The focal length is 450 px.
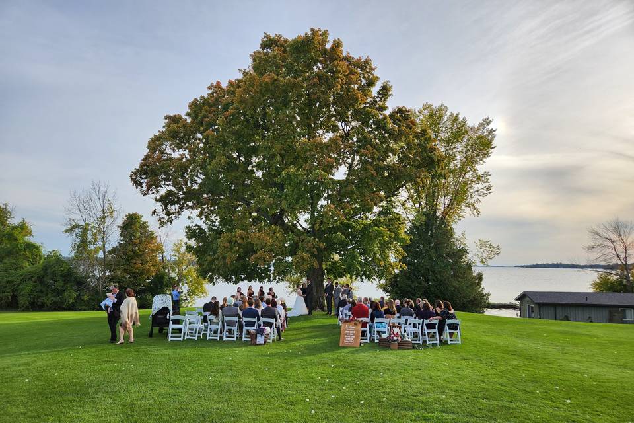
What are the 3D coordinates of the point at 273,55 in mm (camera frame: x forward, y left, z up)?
(26609, 2569, 9235)

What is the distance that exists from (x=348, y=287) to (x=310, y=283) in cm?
444

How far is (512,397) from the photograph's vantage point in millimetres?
8797

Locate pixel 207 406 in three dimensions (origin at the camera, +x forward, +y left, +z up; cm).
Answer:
(824, 201, -359)

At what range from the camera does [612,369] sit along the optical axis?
37.9 ft

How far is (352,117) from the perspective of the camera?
27359 mm

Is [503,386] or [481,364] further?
[481,364]

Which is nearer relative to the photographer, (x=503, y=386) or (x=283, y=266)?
(x=503, y=386)

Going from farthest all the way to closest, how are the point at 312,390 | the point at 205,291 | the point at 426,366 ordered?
the point at 205,291
the point at 426,366
the point at 312,390

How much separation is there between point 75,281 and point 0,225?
24.2 m

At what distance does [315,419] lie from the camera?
7.60 meters

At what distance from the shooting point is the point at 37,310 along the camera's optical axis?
39.1m

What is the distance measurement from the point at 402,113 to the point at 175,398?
2315cm

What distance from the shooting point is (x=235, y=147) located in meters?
26.2

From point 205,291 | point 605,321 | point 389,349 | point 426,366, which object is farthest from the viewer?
point 205,291

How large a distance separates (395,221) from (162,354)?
59.7 feet

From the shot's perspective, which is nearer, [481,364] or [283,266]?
[481,364]

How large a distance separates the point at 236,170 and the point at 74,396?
1888 centimetres

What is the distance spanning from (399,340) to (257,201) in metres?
13.1

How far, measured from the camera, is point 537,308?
41375 mm

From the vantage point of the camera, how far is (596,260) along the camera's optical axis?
59688 mm

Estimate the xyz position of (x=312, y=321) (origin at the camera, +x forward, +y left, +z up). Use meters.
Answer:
(21.33, 0.24, -5.23)

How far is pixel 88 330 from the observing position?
61.3 ft
